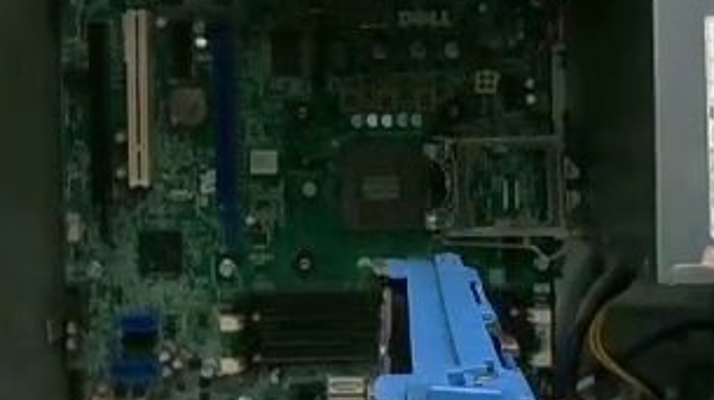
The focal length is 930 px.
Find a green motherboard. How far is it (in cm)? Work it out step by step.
Position in the image: (291, 120)
Opposite edges: (66, 185), (565, 185)
Apparent span = 565 - 66 = 499 px
Real span: about 24.3 cm
Depth = focal length * real span / apparent span = 930 * 24.3 / 499 = 45.3 cm
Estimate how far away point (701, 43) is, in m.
0.321
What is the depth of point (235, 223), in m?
0.456
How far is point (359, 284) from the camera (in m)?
0.458
